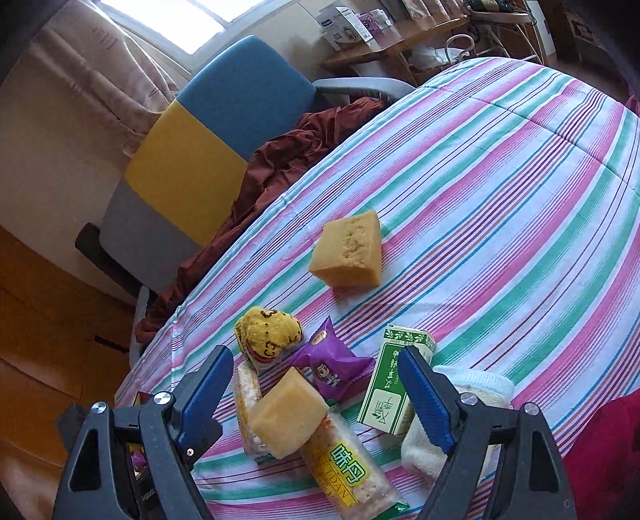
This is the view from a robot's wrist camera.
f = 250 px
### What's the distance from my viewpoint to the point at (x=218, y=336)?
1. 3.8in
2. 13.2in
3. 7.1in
2. 13.2in

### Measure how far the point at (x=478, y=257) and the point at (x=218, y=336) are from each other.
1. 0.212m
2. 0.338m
2. 0.338m

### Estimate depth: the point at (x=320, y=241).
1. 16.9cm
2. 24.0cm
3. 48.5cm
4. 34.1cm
2. 24.0cm

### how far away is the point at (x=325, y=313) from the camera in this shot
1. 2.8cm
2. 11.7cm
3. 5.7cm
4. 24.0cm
4. 24.0cm

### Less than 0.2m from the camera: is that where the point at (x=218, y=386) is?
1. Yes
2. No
1. Yes

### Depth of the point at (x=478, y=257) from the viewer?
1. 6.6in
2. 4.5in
1. 6.6in

